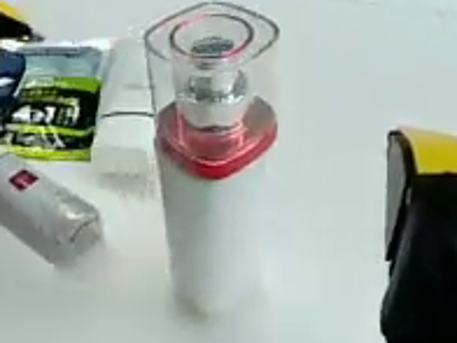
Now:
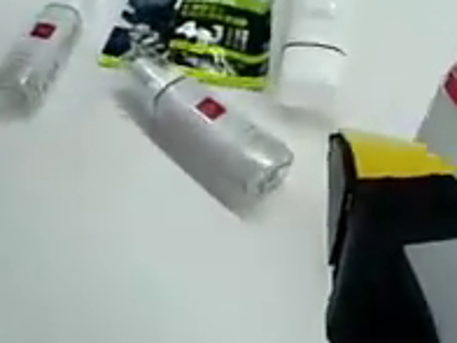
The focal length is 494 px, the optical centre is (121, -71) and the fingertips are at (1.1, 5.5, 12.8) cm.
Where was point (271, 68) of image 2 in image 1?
[95, 139]
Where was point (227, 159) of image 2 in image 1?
[38, 223]
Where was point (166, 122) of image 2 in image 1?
out of view
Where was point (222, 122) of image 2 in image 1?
[32, 190]
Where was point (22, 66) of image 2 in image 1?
out of view
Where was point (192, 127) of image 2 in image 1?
[6, 197]
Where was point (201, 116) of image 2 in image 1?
[12, 187]
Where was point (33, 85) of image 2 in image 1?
out of view
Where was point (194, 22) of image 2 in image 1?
[29, 106]
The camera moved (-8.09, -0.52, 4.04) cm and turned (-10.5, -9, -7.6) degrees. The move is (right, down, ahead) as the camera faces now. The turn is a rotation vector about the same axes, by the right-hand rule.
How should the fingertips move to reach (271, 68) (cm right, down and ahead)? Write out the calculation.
Match in image 1: (95, 139)
Lens distortion: too large to triangulate
Depth: about 31.8 cm
Right of the camera: about 10.3 cm
Down from the camera: about 9.6 cm
From the fingertips = (right, down, depth) - fingertips = (10.3, 9.6, 31.8) - (1.1, 5.5, 12.8) = (9.2, 4.1, 19.0) cm
Between the fingers? no
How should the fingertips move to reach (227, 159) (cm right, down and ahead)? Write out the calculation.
Match in image 1: (38, 223)
Lens distortion: too large to triangulate
Depth: about 23.3 cm
Right of the camera: about 5.5 cm
Down from the camera: about 12.0 cm
From the fingertips = (right, down, depth) - fingertips = (5.5, 12.0, 23.3) - (1.1, 5.5, 12.8) = (4.4, 6.5, 10.5) cm
Between the fingers? no
